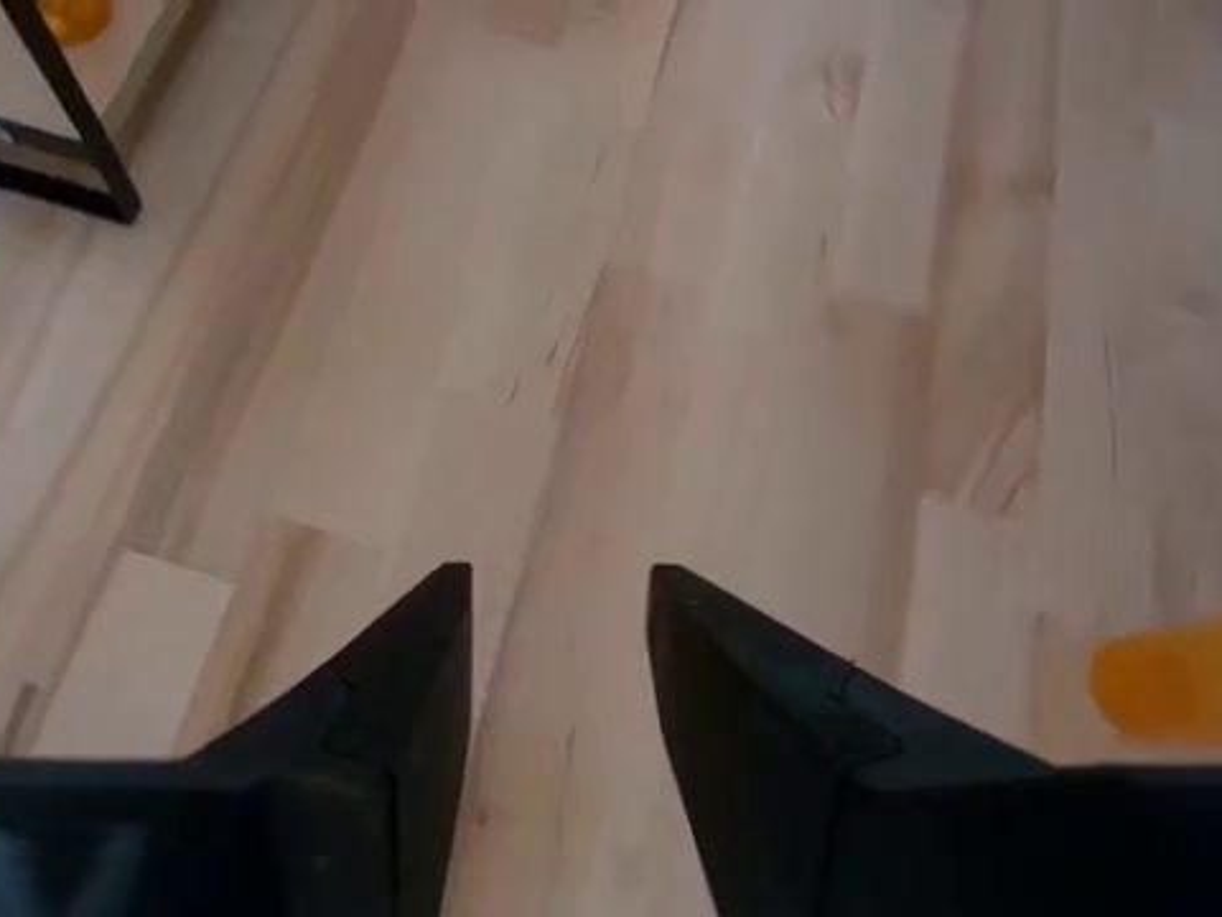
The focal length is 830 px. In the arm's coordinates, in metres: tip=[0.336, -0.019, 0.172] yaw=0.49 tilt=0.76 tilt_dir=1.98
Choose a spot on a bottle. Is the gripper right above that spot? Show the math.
Bottle: at (1197, 683)
Spot straight below the gripper: (492, 741)
Gap right in the image ≈ 0.217 m
Gap up in the image ≈ 0.014 m
Image right, in the arm's axes = (cos(yaw), sin(yaw)) = (cos(0.49), sin(0.49)) = (0.882, 0.471)
Image up, in the arm's axes = (-sin(yaw), cos(yaw)) = (-0.471, 0.882)
Move = gap right * image right + gap up * image up = 0.217 * (0.882, 0.471) + 0.014 * (-0.471, 0.882) = (0.185, 0.115) m
Target = tip + move = (0.336, -0.019) + (0.185, 0.115) = (0.521, 0.096) m
Distance to move = sqrt(0.185^2 + 0.115^2) = 0.218 m
Lined up (within 0.02 m)? 0.218 >= 0.02, so no
